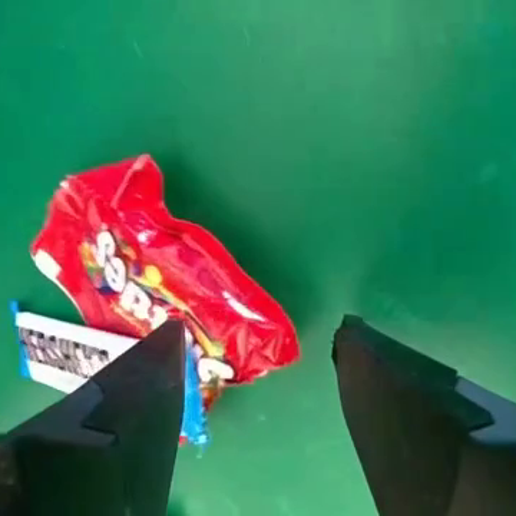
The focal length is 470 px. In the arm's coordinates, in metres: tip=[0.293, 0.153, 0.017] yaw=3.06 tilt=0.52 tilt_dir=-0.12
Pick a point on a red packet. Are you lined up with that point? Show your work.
Red packet: at (164, 293)
Spot straight below the gripper: (276, 328)
Gap right in the image: about -0.030 m
Gap up in the image: about 0.005 m
Image right, in the arm's axes = (cos(yaw), sin(yaw)) = (cos(3.06), sin(3.06)) = (-0.997, 0.082)
Image up, in the arm's axes = (-sin(yaw), cos(yaw)) = (-0.082, -0.997)
Move = gap right * image right + gap up * image up = -0.030 * (-0.997, 0.082) + 0.005 * (-0.082, -0.997) = (0.029, -0.007) m
New position = tip + move = (0.293, 0.153) + (0.029, -0.007) = (0.322, 0.146) m
Length of the move = sqrt(0.029^2 + (-0.007)^2) = 0.030 m
Lined up (within 0.02 m)? 0.030 >= 0.02, so no
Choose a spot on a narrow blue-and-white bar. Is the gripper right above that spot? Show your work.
Narrow blue-and-white bar: at (65, 351)
Spot straight below the gripper: (276, 328)
Gap right in the image: about -0.082 m
Gap up in the image: about -0.033 m
Image right, in the arm's axes = (cos(yaw), sin(yaw)) = (cos(3.06), sin(3.06)) = (-0.997, 0.082)
Image up, in the arm's axes = (-sin(yaw), cos(yaw)) = (-0.082, -0.997)
Move = gap right * image right + gap up * image up = -0.082 * (-0.997, 0.082) + (-0.033) * (-0.082, -0.997) = (0.084, 0.026) m
New position = tip + move = (0.293, 0.153) + (0.084, 0.026) = (0.377, 0.179) m
Length of the move = sqrt(0.084^2 + 0.026^2) = 0.088 m
Lined up (within 0.02 m)? 0.088 >= 0.02, so no
